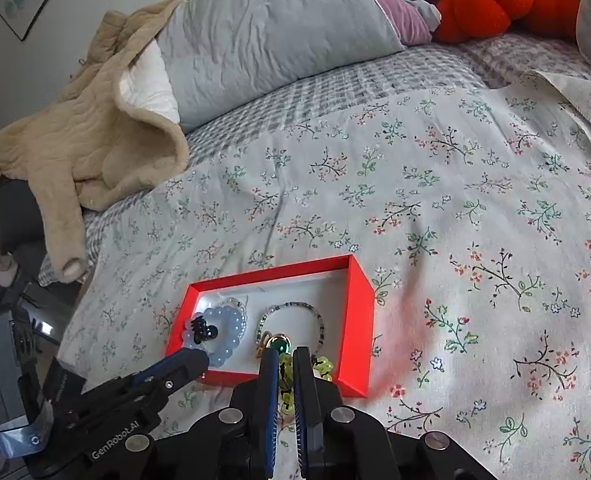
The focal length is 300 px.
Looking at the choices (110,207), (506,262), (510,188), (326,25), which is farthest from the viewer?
(110,207)

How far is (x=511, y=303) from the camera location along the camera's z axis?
0.617 feet

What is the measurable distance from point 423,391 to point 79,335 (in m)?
0.590

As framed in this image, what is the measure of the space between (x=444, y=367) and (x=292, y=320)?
0.401 ft

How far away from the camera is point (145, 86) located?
0.651 m

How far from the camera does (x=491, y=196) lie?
0.830 feet

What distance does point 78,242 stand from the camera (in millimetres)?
768

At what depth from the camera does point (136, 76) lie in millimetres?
678

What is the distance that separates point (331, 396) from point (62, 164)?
3.752 ft

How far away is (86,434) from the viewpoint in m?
0.098

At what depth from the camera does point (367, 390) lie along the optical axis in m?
0.200

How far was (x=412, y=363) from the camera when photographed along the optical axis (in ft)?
0.639

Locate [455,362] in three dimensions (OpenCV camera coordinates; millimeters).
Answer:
(116, 84, 183)

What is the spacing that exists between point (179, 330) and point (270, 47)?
0.605 m

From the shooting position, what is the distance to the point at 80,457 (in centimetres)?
8.5

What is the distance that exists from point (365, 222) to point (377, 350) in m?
0.135

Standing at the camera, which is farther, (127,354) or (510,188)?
(127,354)

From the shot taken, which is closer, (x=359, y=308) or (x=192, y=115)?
(x=359, y=308)

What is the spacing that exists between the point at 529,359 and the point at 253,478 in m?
0.201

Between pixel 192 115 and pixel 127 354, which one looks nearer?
pixel 127 354

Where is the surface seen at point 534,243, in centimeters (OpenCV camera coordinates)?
(20.6, -0.5, 20.3)

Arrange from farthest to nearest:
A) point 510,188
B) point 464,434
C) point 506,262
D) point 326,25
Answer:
point 326,25, point 510,188, point 506,262, point 464,434

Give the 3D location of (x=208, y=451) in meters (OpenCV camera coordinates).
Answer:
(-0.021, 0.051, 0.058)
